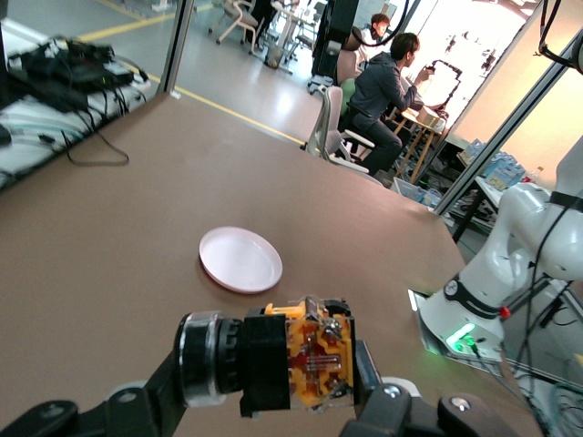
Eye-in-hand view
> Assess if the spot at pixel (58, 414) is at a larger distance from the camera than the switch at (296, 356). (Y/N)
N
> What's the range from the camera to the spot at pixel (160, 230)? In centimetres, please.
approximately 76 centimetres
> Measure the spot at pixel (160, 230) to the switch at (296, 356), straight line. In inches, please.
approximately 28 inches
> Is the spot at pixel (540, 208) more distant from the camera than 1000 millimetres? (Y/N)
N
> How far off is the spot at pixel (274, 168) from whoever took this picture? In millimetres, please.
approximately 1210 millimetres
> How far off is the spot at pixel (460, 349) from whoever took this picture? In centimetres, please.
approximately 83 centimetres
